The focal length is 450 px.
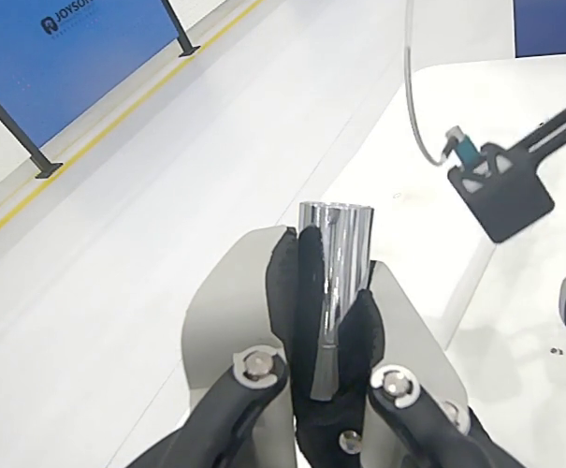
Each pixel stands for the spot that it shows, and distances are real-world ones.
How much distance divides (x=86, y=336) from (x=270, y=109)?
4.628 ft

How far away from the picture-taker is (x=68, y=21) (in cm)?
291.1

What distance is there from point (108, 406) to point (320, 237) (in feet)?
4.677

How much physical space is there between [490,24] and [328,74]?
0.837 m

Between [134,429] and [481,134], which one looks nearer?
[481,134]

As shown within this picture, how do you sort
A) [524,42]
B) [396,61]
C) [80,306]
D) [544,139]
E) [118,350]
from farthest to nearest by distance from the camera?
[396,61] → [80,306] → [118,350] → [524,42] → [544,139]

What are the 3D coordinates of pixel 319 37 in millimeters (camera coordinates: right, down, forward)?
(229, -1217, 2866)

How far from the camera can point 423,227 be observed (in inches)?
18.12

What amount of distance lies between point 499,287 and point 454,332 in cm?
6.6

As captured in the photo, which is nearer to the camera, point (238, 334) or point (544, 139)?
point (238, 334)

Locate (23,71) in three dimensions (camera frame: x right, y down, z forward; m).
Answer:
(-1.485, -0.930, 2.748)

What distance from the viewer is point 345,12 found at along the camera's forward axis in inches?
119.25

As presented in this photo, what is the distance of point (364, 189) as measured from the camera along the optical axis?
0.548 meters

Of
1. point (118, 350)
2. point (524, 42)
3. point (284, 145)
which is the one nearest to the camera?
point (524, 42)

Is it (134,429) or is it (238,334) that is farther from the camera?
(134,429)

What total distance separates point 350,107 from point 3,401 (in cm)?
178.4

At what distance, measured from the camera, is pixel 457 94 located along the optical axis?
0.688 meters

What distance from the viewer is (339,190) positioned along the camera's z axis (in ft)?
1.863

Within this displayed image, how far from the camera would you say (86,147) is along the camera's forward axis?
9.773 ft

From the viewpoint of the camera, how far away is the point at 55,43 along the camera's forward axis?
2.869 meters

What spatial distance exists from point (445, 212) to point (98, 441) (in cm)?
121.1

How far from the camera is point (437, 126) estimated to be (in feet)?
2.099

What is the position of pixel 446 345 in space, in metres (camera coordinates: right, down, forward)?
(0.144, 0.098, 0.379)
